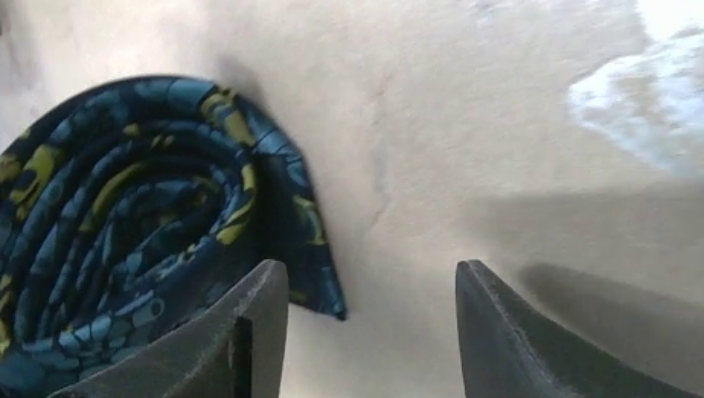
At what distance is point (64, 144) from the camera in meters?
0.220

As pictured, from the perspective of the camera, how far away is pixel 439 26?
145 millimetres

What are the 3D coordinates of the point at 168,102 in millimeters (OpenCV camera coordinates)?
(-60, -31, 220)

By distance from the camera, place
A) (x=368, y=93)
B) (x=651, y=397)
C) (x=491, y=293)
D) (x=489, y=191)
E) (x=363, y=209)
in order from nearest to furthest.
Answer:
(x=651, y=397) < (x=491, y=293) < (x=489, y=191) < (x=368, y=93) < (x=363, y=209)

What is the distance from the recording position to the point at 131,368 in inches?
3.49

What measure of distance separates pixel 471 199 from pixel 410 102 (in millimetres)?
28

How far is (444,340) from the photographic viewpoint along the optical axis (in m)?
0.186

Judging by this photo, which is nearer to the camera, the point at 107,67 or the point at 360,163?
the point at 360,163

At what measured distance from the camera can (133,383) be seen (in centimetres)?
8.0

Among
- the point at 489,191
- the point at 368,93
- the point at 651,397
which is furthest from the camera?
the point at 368,93

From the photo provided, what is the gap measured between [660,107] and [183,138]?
0.517ft

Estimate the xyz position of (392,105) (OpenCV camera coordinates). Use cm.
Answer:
(1.0, -2.3, 16.7)

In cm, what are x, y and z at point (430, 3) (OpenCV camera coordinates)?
(1.7, -4.3, 14.5)

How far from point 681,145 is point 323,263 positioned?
12.7cm

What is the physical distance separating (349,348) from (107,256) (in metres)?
0.088

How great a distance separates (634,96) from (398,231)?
83mm

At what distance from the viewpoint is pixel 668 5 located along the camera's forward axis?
104mm

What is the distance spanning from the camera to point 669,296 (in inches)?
4.82

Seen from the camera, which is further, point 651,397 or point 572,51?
point 572,51

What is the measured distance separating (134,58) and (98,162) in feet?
0.273

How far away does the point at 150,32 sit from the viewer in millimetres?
270

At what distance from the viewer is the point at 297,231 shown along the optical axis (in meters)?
0.215

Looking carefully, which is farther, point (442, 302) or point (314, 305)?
point (314, 305)
